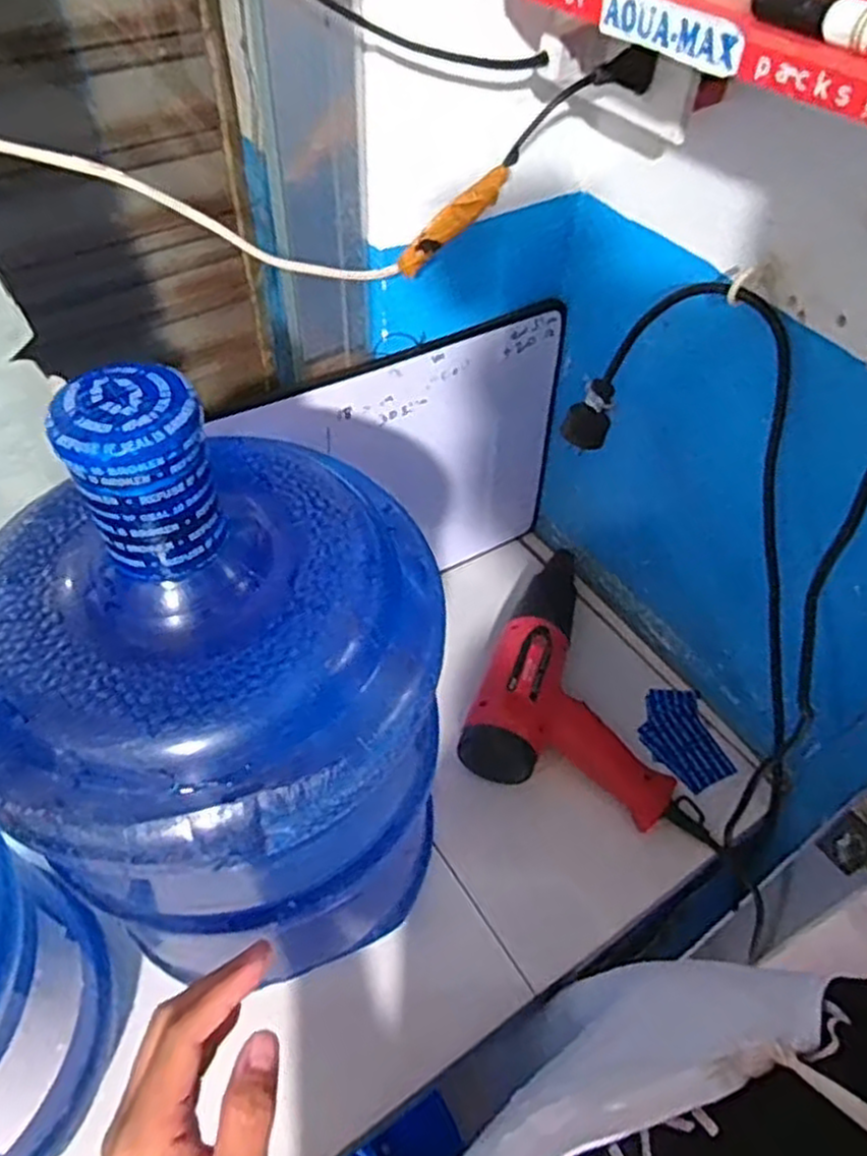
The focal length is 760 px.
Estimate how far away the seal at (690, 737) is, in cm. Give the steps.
Opposite edges: (651, 689), (707, 789)
Physical span ≈ 11.2 cm
Span in pixels = sqrt((707 - 651)^2 + (789 - 689)^2) = 115 px
Depth = focal length * physical span / span in pixels = 760 * 11.2 / 115 = 74.0 cm
